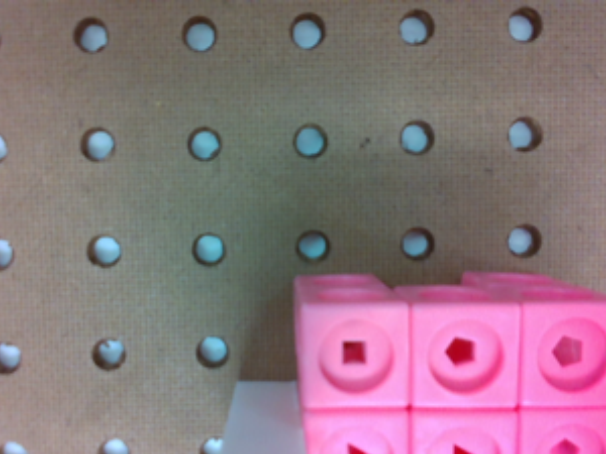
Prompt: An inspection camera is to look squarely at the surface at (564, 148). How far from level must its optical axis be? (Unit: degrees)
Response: 90 deg.

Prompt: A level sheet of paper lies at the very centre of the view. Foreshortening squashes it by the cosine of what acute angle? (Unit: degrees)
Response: 4 deg.

